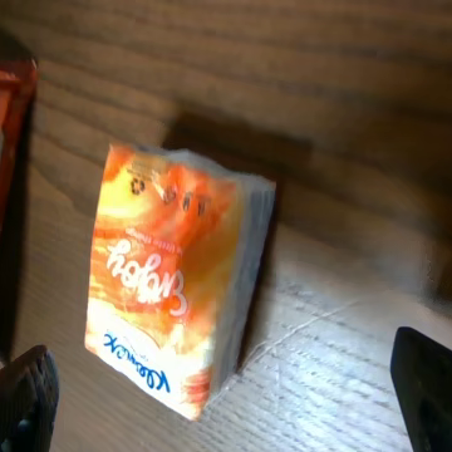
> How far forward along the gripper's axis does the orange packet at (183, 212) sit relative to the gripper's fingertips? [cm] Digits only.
3.1
